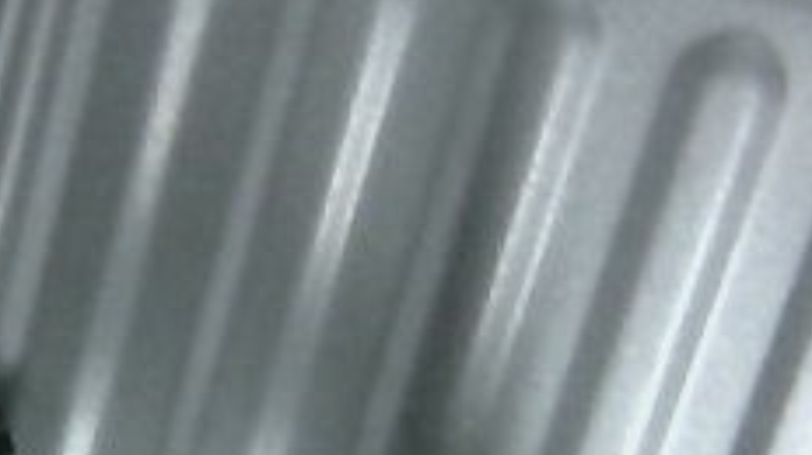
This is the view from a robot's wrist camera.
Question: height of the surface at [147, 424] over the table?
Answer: About 0.0 cm.

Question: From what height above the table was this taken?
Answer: About 17.3 cm.

